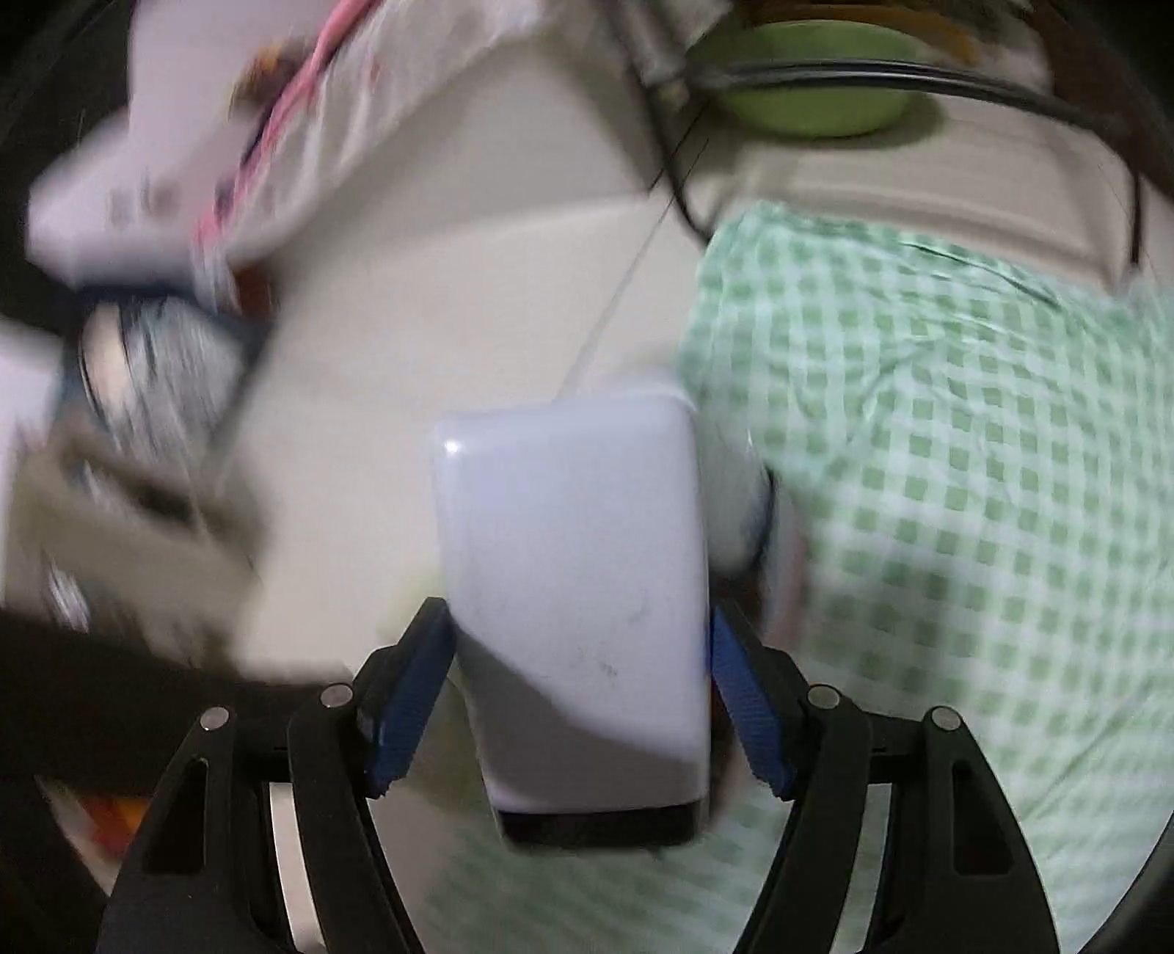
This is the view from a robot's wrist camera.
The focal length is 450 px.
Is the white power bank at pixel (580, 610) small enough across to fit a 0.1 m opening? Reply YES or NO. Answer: YES
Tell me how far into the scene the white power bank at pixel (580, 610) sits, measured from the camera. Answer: ~9.8 cm
